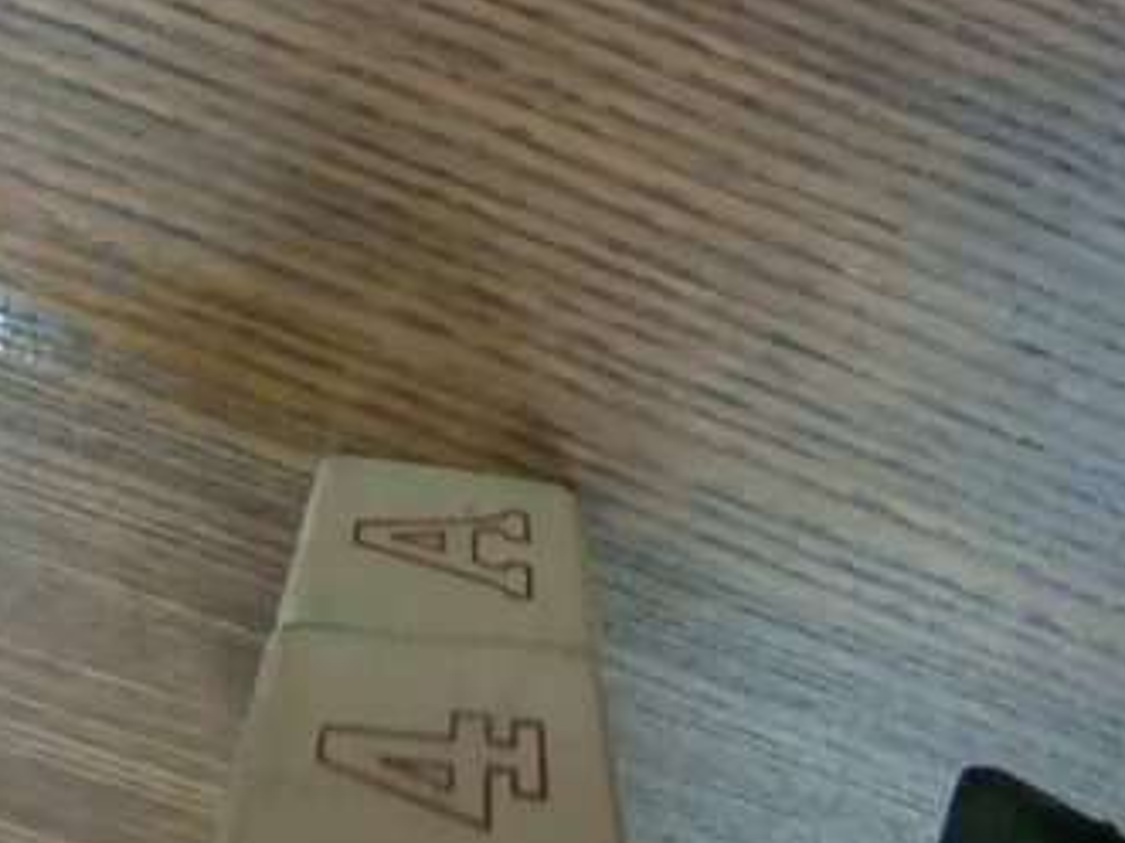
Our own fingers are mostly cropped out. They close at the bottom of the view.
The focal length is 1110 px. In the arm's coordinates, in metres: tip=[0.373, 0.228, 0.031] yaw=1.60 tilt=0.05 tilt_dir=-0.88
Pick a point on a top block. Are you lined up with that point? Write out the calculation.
Top block: at (436, 548)
Going straight down, the gripper lands at: (422, 557)
Offset right in the image ≈ 0.001 m
Offset up in the image ≈ 0.012 m
Image right, in the arm's axes = (cos(yaw), sin(yaw)) = (cos(1.60), sin(1.60)) = (-0.029, 1.000)
Image up, in the arm's axes = (-sin(yaw), cos(yaw)) = (-1.000, -0.029)
Move = offset right * image right + offset up * image up = 0.001 * (-0.029, 1.000) + 0.012 * (-1.000, -0.029) = (-0.012, 0.001) m
Target = tip + move = (0.373, 0.228) + (-0.012, 0.001) = (0.361, 0.229) m
Length of the move = sqrt((-0.012)^2 + 0.001^2) = 0.012 m
Lined up (within 0.02 m)? 0.012 < 0.02, so yes
